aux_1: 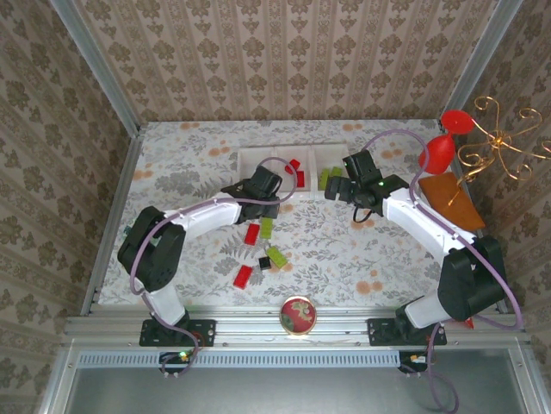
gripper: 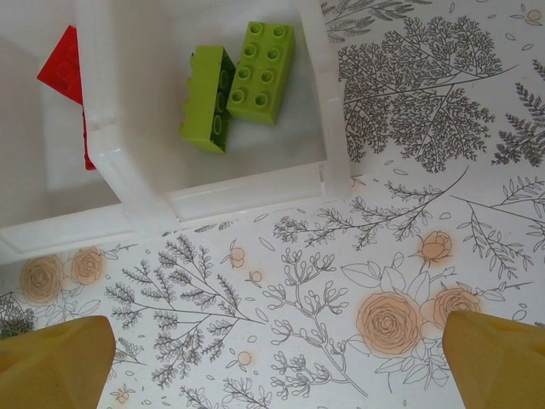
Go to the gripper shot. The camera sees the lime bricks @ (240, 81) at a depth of 22 centimeters.
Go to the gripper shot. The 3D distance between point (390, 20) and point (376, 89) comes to 5 centimeters.
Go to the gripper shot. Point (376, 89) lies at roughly 23 centimeters from the camera.
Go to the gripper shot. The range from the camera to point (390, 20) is 23 centimeters.
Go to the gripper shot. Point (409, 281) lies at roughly 21 centimeters from the camera.
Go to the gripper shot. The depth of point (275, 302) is 22 centimeters.
